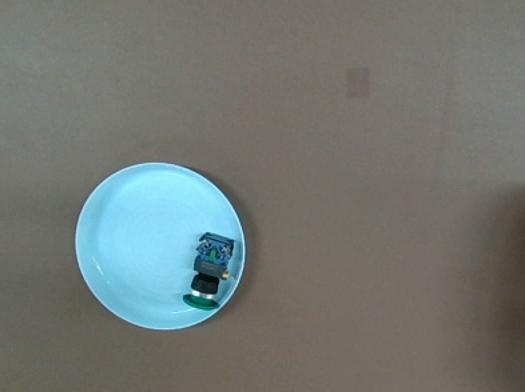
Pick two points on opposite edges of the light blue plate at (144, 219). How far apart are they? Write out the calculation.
Real size: about 18.0 cm
Edges: (102, 303), (216, 189)
Apparent size = sqrt((216 - 102)^2 + (303 - 189)^2) = 161 px
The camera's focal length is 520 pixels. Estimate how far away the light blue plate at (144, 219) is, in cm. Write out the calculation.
Distance from the camera = focal length * real size / apparent size = 520 * 18.0 / 161 = 58.1 cm
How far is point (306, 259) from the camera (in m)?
0.572
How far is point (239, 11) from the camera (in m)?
0.529
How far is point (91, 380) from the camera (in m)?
0.605
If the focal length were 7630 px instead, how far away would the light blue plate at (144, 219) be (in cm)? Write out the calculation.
Distance from the camera = focal length * real size / apparent size = 7630 * 18.0 / 161 = 853.0 cm
